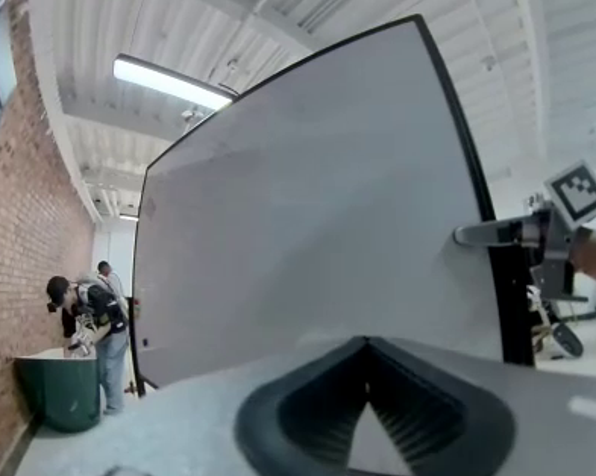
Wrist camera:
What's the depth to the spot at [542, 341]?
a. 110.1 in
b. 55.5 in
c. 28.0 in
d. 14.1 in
b

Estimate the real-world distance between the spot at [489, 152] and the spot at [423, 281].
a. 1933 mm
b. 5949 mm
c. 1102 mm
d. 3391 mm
d

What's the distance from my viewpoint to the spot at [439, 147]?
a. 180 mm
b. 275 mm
b

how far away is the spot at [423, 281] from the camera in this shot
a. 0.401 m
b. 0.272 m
b

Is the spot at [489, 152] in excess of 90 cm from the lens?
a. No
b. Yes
b

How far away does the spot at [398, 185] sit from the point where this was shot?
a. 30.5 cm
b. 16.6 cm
a

